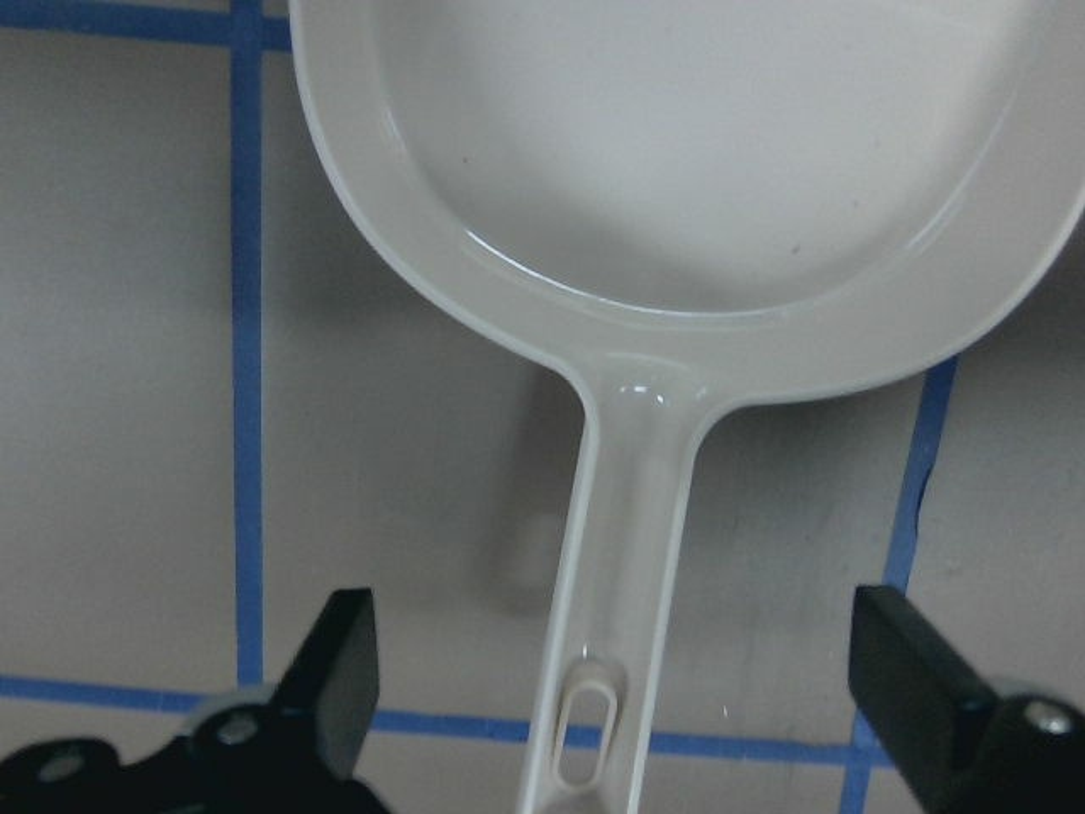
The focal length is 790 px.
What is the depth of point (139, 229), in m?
0.263
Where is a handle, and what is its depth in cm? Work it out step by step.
Pixel: (646, 424)
Endpoints: (557, 584), (669, 601)
Size in pixels = √((669 - 557)² + (601 - 584)²) = 113 px
Physical size ≈ 3.0 cm
Depth = focal length · physical size / size in pixels = 790 · 3.0 / 113 = 21.0 cm
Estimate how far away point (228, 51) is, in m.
0.249
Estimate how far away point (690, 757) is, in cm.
31.8
